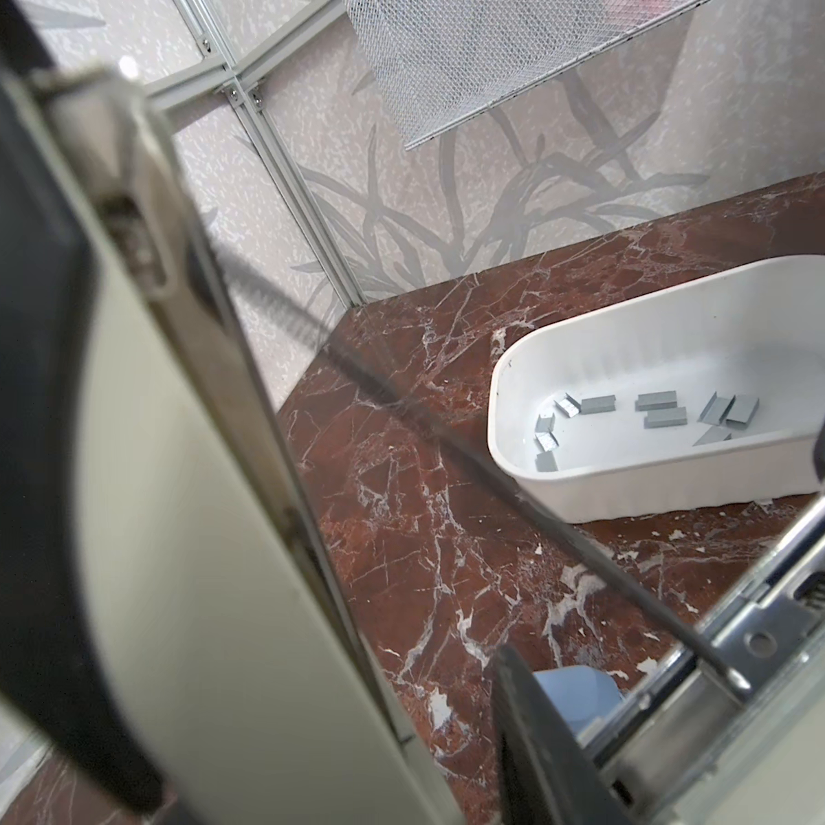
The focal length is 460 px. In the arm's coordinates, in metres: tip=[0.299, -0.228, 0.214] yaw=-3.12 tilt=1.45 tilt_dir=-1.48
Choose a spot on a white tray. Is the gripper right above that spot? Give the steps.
White tray: at (665, 492)
Spot straight below the gripper: below the picture
Error right in the picture ≈ 0.097 m
Error up in the picture ≈ 0.158 m
Picture right, in the arm's axes = (cos(yaw), sin(yaw)) = (cos(-3.12), sin(-3.12)) = (-1.000, -0.022)
Picture up, in the arm's axes = (-sin(yaw), cos(yaw)) = (0.022, -1.000)
Move = error right * picture right + error up * picture up = 0.097 * (-1.000, -0.022) + 0.158 * (0.022, -1.000) = (-0.094, -0.160) m
New position = tip + move = (0.299, -0.228) + (-0.094, -0.160) = (0.205, -0.388) m
Length of the move = sqrt((-0.094)^2 + (-0.160)^2) = 0.186 m
Lined up (within 0.02 m)? 0.186 >= 0.02, so no
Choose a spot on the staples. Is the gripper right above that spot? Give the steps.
Staples: at (665, 418)
Spot straight below the gripper: below the picture
Error right in the picture ≈ 0.131 m
Error up in the picture ≈ 0.238 m
Picture right, in the arm's axes = (cos(yaw), sin(yaw)) = (cos(-3.12), sin(-3.12)) = (-1.000, -0.022)
Picture up, in the arm's axes = (-sin(yaw), cos(yaw)) = (0.022, -1.000)
Move = error right * picture right + error up * picture up = 0.131 * (-1.000, -0.022) + 0.238 * (0.022, -1.000) = (-0.126, -0.241) m
New position = tip + move = (0.299, -0.228) + (-0.126, -0.241) = (0.173, -0.469) m
Length of the move = sqrt((-0.126)^2 + (-0.241)^2) = 0.272 m
Lined up (within 0.02 m)? 0.272 >= 0.02, so no
